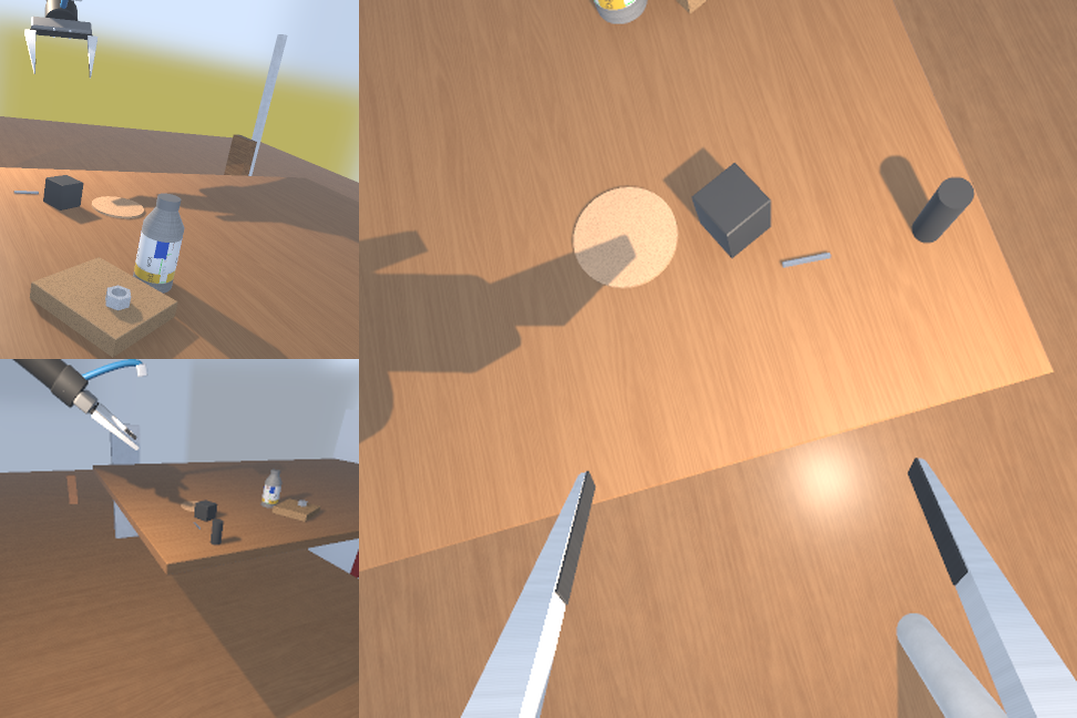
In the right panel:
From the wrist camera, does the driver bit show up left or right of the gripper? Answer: right
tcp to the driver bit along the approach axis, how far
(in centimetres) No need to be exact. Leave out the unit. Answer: 25
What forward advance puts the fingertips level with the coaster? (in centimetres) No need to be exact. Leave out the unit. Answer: 28
